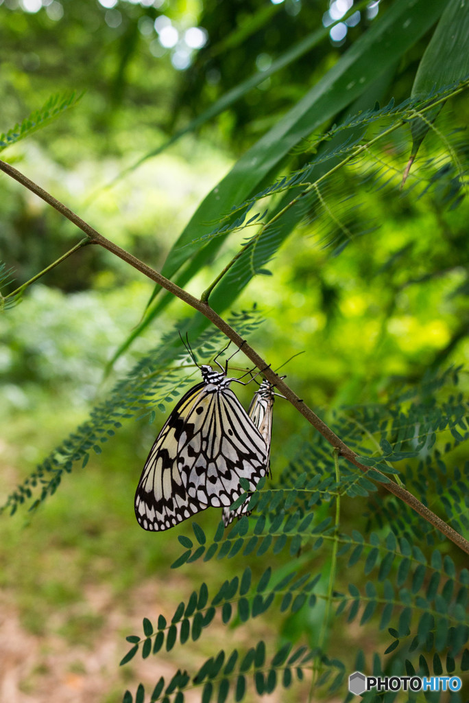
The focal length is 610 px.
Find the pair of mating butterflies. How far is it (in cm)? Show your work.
Pixel: (205, 453)
Endpoints: (147, 529), (264, 380)
Apparent size = √((264 - 147)² + (529 - 380)²) = 189 px
Actual size ≈ 8.0 cm
Distance = focal length · actual size / apparent size = 610 · 8.0 / 189 = 25.8 cm
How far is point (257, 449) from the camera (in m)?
0.252
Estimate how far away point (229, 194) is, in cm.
25.2
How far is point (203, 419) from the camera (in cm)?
25.9
